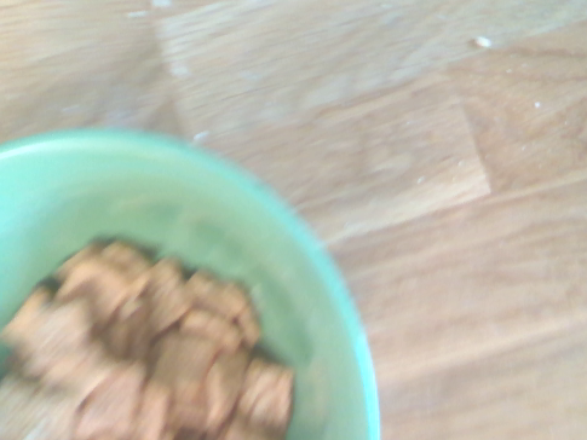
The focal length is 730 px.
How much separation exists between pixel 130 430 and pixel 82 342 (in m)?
0.030

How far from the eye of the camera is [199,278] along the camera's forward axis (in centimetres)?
23.4

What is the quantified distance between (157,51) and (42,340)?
109 millimetres

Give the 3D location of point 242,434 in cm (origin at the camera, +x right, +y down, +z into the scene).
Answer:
(-1.5, 6.4, 21.9)

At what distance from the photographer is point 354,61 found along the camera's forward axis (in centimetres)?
25.7

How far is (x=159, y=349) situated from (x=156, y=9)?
123 mm

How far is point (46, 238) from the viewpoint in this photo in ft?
0.765

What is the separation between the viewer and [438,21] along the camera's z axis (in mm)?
257

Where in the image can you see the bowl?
(343, 324)

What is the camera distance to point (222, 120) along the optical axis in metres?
0.258

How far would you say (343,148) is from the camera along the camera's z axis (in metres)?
0.254

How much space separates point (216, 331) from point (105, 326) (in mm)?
34

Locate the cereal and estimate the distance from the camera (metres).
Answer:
[137, 397], 0.215 metres

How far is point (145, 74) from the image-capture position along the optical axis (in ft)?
0.858

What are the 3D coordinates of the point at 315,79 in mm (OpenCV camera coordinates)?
(8, -50, 257)

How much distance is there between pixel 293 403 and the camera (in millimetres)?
223
